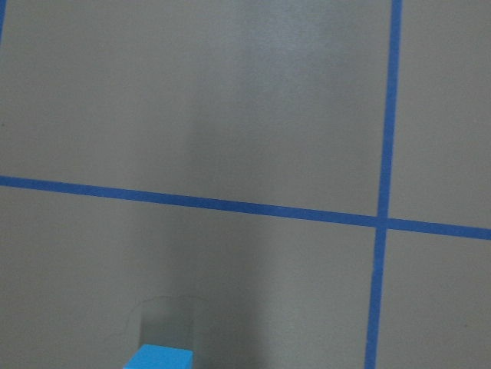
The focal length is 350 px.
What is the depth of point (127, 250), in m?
0.325
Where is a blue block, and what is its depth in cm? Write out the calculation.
Position in the image: (152, 357)
Edge pixels: (133, 356), (192, 356)
Span in the image = 192 − 133 = 59 px
True span ≈ 5.3 cm
Depth = focal length × true span / span in the image = 350 × 5.3 / 59 = 31.4 cm
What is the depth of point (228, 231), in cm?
31.9
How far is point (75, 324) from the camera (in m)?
0.326
